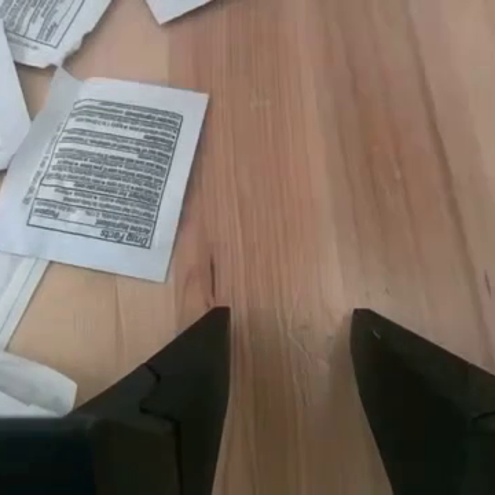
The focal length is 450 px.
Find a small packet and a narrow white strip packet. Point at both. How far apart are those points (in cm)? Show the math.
Small packet: pixel (48, 25), depth ≈ 13.5 cm
Narrow white strip packet: pixel (91, 194), depth ≈ 12.0 cm
Gap across the image ≈ 5.6 cm
Depth gap = 13.5 - 12.0 = 1.5 cm
Straight-line distance = √(gap across the image² + depth gap²) = √(5.6² + 1.5²) = 5.8 cm
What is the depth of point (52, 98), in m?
0.128
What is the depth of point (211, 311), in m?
0.105
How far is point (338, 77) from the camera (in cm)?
12.6
